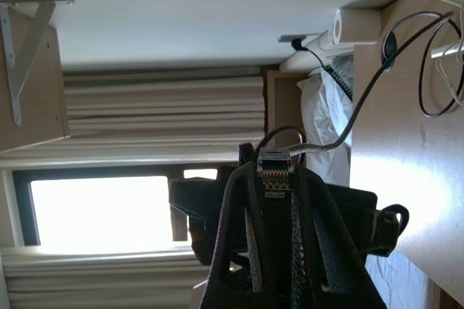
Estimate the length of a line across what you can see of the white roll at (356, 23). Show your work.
Real size ≈ 7.9 cm
Edge pixels: (356, 9), (356, 44)
Apparent size = 44 - 9 = 35 px
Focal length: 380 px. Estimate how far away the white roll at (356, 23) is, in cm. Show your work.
Distance = focal length × real size / apparent size = 380 × 7.9 / 35 = 85.8 cm
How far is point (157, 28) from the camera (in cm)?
108.8
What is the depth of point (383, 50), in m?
0.860
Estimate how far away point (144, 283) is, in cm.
286.7
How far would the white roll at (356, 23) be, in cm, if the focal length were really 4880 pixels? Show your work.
Distance = focal length × real size / apparent size = 4880 × 7.9 / 35 = 1101.5 cm
